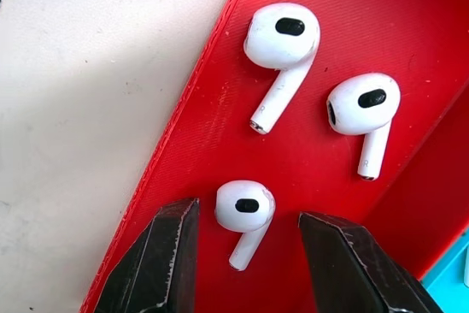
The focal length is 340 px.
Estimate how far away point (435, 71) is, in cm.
9.5
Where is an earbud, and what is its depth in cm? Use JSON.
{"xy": [281, 42], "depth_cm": 7.8}
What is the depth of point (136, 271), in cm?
6.7
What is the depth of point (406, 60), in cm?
9.3
